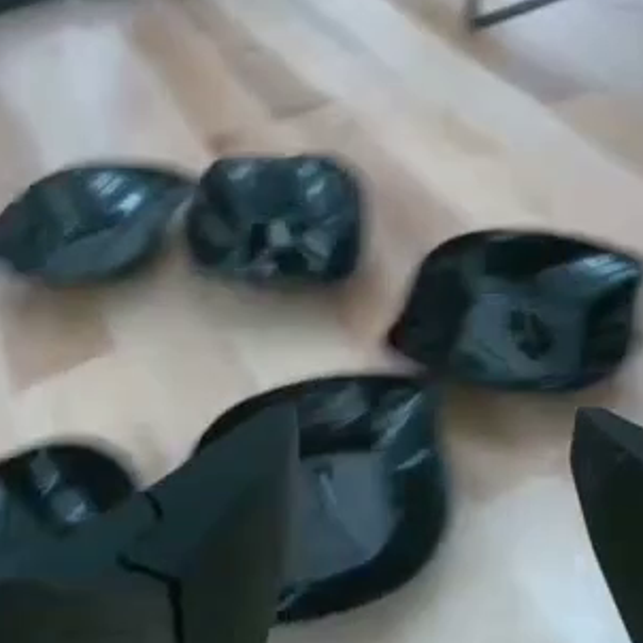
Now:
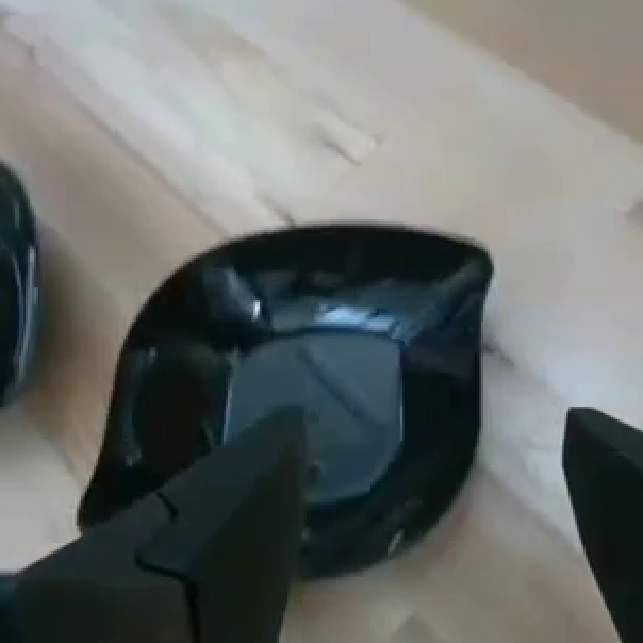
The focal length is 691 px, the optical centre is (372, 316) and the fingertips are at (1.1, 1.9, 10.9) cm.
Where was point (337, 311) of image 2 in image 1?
[550, 275]
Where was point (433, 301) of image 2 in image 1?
[609, 282]
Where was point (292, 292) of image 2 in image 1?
[524, 261]
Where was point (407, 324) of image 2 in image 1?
[590, 291]
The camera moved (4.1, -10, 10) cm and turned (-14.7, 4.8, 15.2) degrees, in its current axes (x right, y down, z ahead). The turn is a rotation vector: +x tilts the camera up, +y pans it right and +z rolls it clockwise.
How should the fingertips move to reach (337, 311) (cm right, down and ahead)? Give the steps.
In image 1: (550, 275)
Lens distortion: small
Without the rotation = (550, 275) rotated by (14.7, -4.8, -15.2) degrees = (457, 54)
Parallax in y = 54 - 311 = -257 px
Pixels from centre = 54 - 316 = -262 px
Depth = (focal length × move down - pixels from centre × move ahead) / parallax = (691 × (-10) - (-262) × 10) / (-257) = (-6910 - (-2620)) / (-257) = -4290 / (-257) = 16.7 cm
Right of the camera = (x - centre x) × depth / focal length = (337 - 372) × 16.7 / 691 = -0.8 cm
Down from the camera = (y - centre y) × depth / focal length = (311 - 316) × 16.7 / 691 = -0.1 cm
From the fingertips = (right, down, depth) - fingertips = (-0.8, -0.1, 16.7) - (1.1, 1.9, 10.9) = (-1.9, -2.0, 5.8) cm
If I closed now, would that point be between the fingertips? no
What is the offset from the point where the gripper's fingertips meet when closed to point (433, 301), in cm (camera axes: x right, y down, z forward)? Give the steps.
In image 1: (609, 282)
Lens distortion: small
Without the rotation = (609, 282) rotated by (14.7, -4.8, -15.2) degrees = (516, 46)
Parallax in y = 46 - 301 = -255 px
Pixels from centre = 46 - 316 = -270 px
Depth = (focal length × move down - pixels from centre × move ahead) / parallax = (691 × (-10) - (-270) × 10) / (-255) = (-6910 - (-2700)) / (-255) = -4210 / (-255) = 16.5 cm
Right of the camera = (x - centre x) × depth / focal length = (433 - 372) × 16.5 / 691 = 1.5 cm
Down from the camera = (y - centre y) × depth / focal length = (301 - 316) × 16.5 / 691 = -0.4 cm
From the fingertips = (right, down, depth) - fingertips = (1.5, -0.4, 16.5) - (1.1, 1.9, 10.9) = (0.4, -2.3, 5.6) cm
If I closed now, would that point be between the fingertips? no
